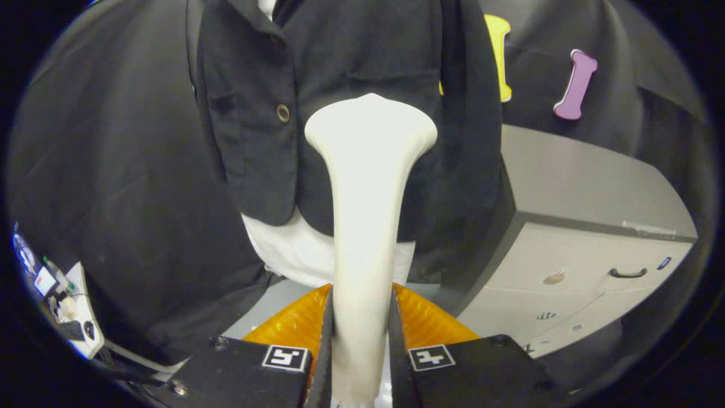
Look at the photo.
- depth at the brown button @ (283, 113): 0.254 meters
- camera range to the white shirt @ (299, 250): 0.389 meters
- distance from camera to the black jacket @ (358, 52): 0.201 meters
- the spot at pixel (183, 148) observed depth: 0.746 meters
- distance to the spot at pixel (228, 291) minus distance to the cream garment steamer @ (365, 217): 1.011 meters
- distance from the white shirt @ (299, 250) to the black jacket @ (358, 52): 0.343 meters
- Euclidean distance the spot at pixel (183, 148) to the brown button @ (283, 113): 0.815 meters
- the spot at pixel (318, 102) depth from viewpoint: 0.243 meters
